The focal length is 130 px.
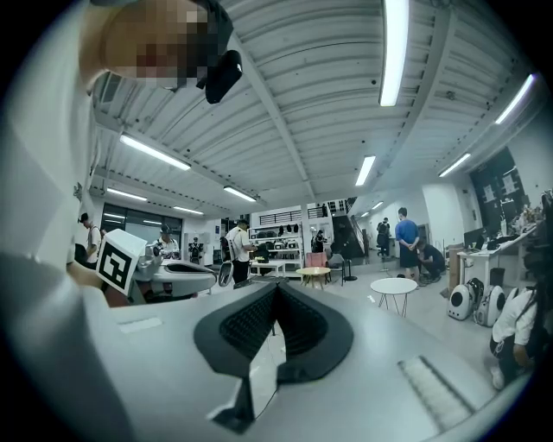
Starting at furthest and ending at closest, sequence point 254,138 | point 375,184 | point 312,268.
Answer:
point 375,184
point 312,268
point 254,138

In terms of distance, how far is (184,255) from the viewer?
5.23m

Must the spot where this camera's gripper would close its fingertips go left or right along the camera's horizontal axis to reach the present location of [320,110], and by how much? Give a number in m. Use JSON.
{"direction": "right", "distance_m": 0.590}

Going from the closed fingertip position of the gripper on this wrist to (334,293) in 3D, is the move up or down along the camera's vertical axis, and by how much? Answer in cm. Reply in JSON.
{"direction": "down", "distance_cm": 162.5}

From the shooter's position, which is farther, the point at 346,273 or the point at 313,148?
the point at 346,273

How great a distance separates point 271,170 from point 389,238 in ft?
16.66

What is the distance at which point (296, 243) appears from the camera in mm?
4304

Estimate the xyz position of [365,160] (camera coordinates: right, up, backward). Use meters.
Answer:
(1.488, 0.973, -1.820)

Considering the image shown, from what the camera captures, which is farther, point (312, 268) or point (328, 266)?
point (328, 266)

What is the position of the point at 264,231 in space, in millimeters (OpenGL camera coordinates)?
(-437, -495, -4699)

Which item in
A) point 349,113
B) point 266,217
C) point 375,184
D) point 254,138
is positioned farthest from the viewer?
point 266,217

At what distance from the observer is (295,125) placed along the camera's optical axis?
1.70 metres

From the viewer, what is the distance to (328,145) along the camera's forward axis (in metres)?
2.10

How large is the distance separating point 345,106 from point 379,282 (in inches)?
87.40

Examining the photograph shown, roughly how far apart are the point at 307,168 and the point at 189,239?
227.93 inches

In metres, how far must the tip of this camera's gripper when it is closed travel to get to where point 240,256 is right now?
2.39

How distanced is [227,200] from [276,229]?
210.2 centimetres

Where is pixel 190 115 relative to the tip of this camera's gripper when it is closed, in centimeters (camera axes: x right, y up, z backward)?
(-118.8, 148.3, -121.4)

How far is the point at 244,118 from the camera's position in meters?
1.55

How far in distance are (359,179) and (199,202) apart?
5.27 meters

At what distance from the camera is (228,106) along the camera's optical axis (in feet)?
4.34

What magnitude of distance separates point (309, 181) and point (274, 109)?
225.2 cm

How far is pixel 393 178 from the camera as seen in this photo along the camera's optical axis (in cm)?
297.2

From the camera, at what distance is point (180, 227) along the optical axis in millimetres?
5488

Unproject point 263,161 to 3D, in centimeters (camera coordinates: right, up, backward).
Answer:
(-28.9, 119.2, -260.9)

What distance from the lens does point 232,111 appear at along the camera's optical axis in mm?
1413

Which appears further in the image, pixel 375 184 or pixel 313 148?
pixel 375 184
